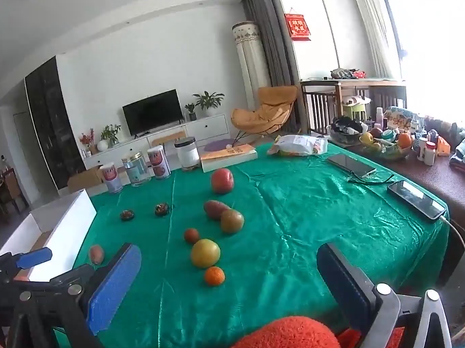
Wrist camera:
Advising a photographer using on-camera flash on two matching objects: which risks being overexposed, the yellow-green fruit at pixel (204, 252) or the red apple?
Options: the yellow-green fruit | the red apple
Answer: the yellow-green fruit
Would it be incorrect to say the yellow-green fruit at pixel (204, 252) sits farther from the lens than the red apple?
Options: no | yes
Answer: yes
